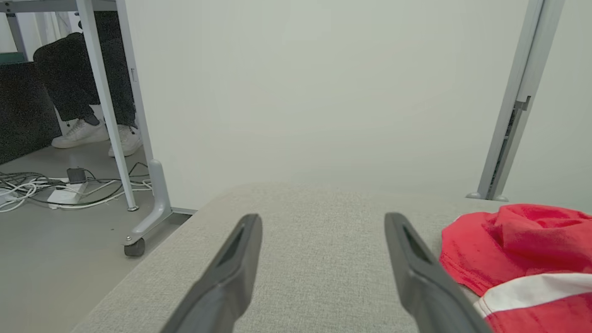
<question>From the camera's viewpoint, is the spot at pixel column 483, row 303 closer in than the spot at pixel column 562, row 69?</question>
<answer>yes</answer>
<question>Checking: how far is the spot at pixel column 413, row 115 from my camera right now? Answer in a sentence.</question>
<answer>I'd estimate 0.778 metres.</answer>
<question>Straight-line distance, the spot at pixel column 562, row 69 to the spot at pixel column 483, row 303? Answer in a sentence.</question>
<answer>My estimate is 0.699 metres.</answer>
